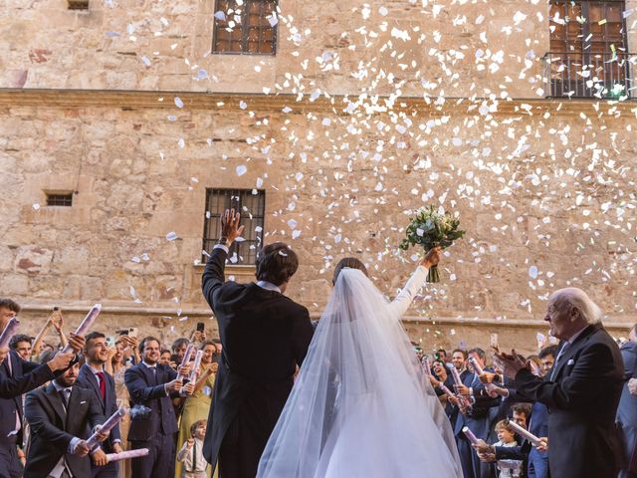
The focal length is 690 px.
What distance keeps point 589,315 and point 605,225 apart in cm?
858

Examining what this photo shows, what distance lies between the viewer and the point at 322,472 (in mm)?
3967

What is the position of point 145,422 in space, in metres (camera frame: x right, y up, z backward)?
(-1.87, -1.99, -7.48)

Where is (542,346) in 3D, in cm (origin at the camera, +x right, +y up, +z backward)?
(365, -174, -1122)

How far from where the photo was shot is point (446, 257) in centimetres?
1227

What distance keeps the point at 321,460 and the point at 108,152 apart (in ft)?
32.8

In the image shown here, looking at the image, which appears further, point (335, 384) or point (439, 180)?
point (439, 180)

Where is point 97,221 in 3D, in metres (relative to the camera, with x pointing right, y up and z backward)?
(-4.02, 0.32, -12.52)

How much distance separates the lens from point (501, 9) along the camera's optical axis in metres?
13.1

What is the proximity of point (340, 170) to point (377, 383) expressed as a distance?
344 inches

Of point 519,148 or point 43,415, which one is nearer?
point 43,415

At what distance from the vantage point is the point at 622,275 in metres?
12.1

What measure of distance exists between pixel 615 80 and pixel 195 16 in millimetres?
8016

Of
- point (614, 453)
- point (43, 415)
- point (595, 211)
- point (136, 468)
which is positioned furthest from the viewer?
point (595, 211)

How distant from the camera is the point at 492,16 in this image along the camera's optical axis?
13.1m

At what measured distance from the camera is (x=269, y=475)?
12.8ft

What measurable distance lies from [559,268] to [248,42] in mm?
7174

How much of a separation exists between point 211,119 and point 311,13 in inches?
111

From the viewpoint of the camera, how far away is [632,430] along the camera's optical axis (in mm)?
5594

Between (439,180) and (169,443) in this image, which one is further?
(439,180)

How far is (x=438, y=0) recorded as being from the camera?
1318 cm

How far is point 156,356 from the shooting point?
791 cm

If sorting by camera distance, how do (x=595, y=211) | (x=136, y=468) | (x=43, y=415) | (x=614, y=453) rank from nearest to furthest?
(x=614, y=453) → (x=43, y=415) → (x=136, y=468) → (x=595, y=211)
